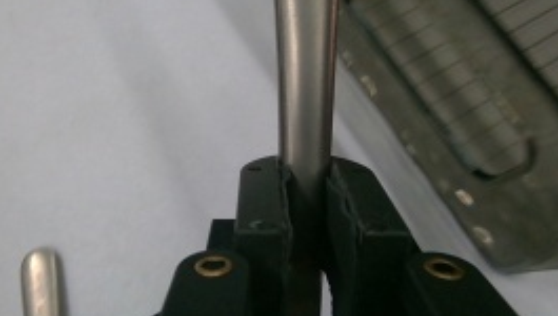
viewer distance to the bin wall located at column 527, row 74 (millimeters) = 110
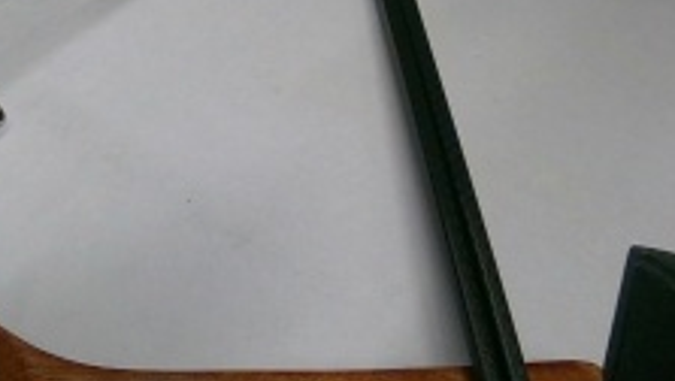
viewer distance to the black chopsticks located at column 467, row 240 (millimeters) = 168
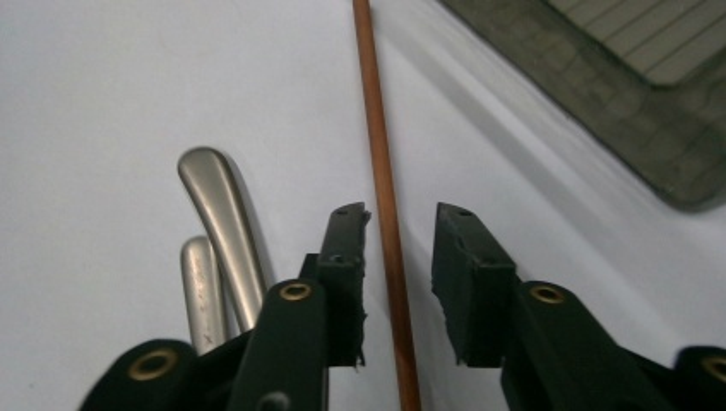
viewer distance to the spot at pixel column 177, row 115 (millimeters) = 154
